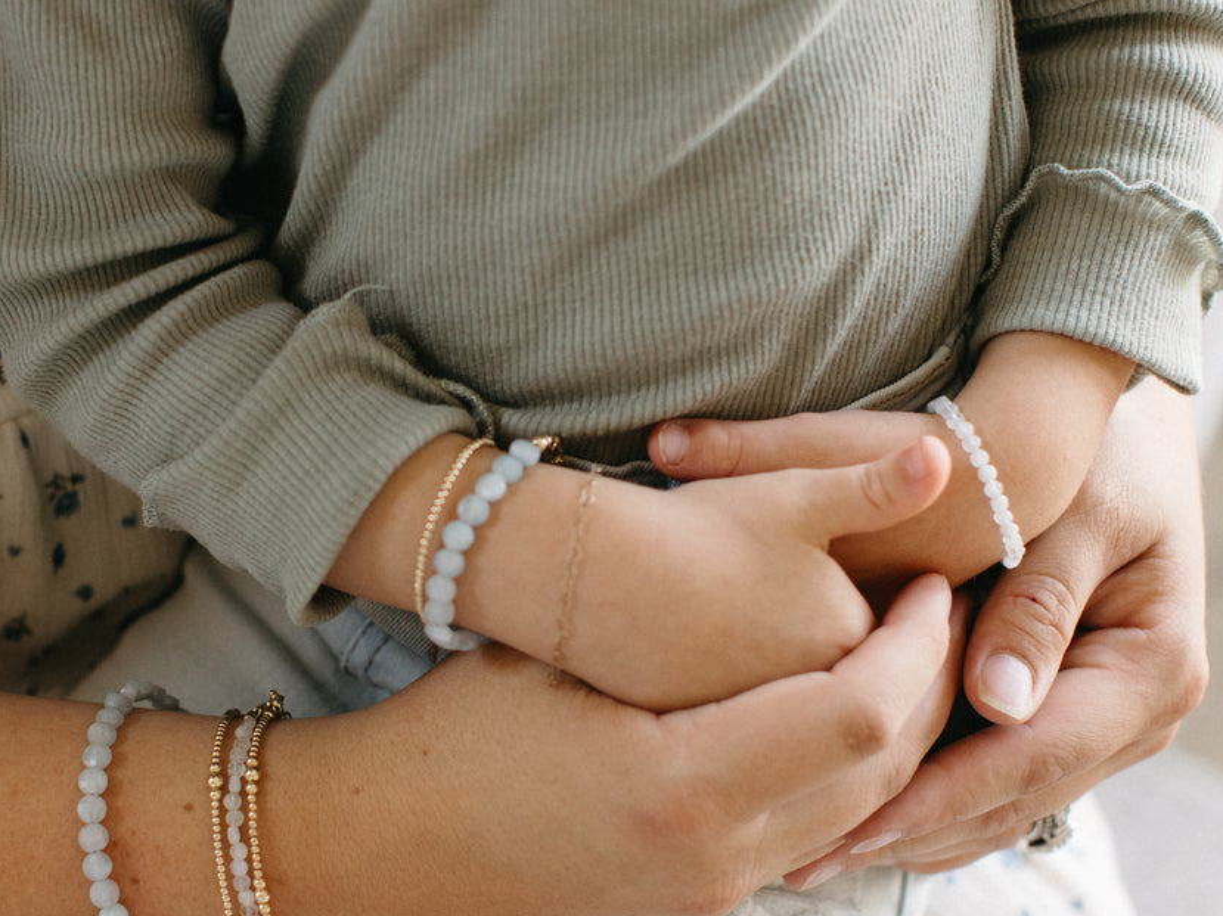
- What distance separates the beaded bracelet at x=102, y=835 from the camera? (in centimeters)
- About 39 cm.
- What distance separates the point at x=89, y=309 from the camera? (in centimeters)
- About 38 cm.
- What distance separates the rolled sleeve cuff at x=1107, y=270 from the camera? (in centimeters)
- About 39 cm.
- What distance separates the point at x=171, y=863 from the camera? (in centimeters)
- About 39 cm.
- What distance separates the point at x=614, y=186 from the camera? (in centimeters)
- About 37 cm.
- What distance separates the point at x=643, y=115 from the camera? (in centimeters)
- About 37 cm.
